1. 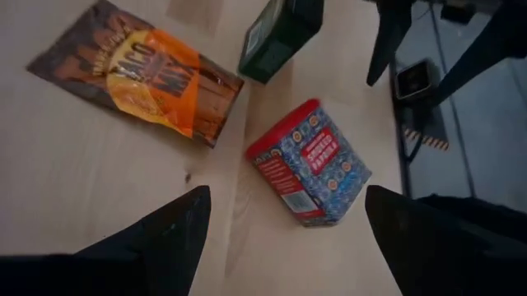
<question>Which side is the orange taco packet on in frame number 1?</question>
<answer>left</answer>
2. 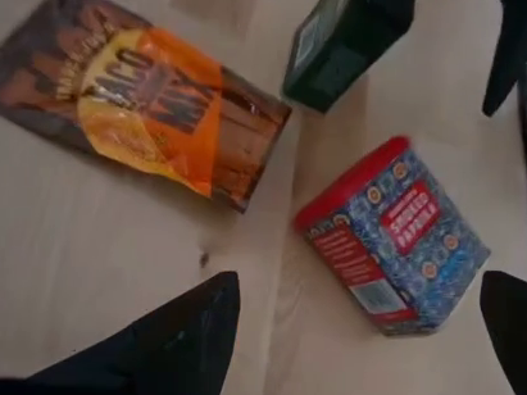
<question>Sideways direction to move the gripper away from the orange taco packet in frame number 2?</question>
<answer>right</answer>
